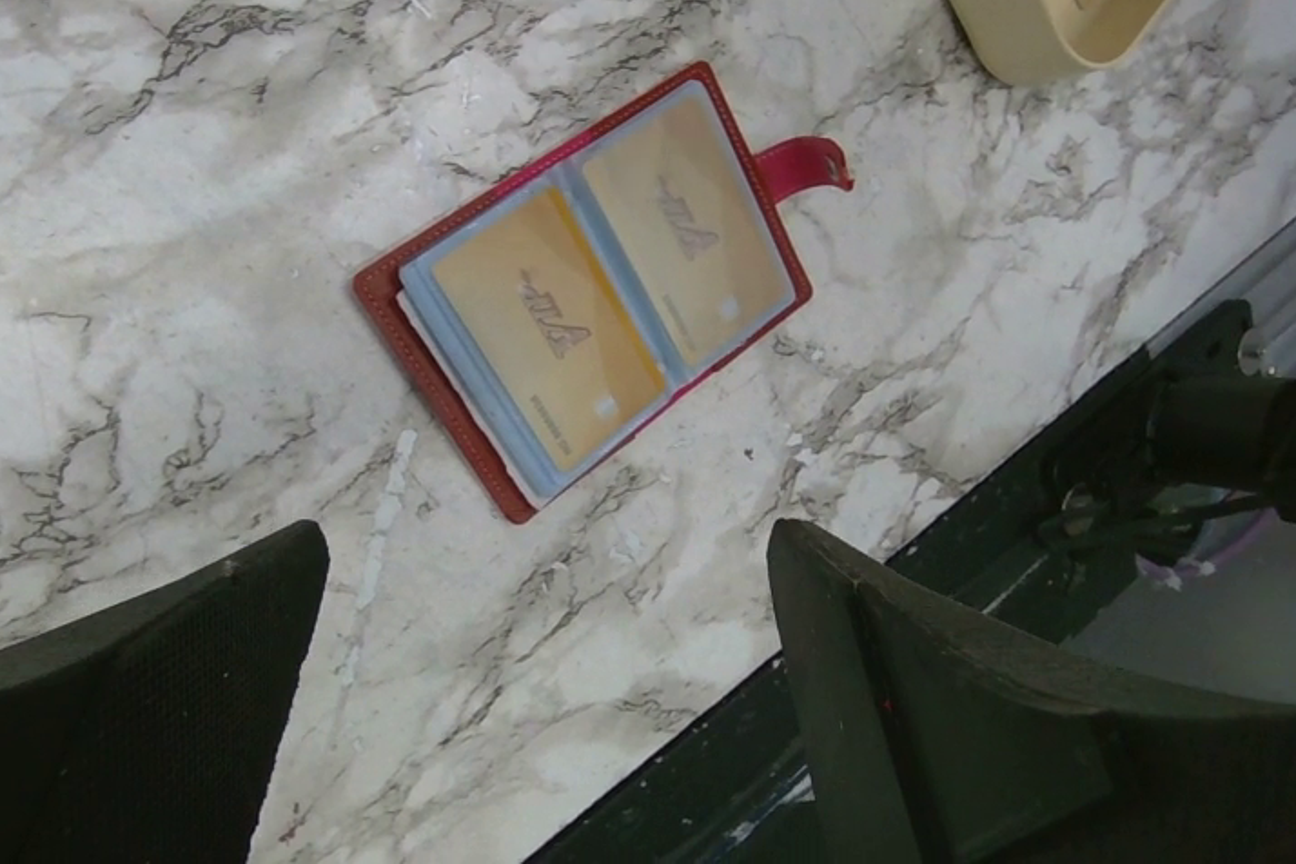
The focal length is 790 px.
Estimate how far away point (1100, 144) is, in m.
0.410
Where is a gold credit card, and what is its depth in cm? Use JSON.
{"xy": [665, 184], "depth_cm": 28.5}
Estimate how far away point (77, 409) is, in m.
0.223
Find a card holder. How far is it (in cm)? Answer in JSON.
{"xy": [590, 287], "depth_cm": 27.7}
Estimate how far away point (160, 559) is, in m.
0.238
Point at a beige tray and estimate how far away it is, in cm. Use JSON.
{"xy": [1044, 37], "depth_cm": 32.7}
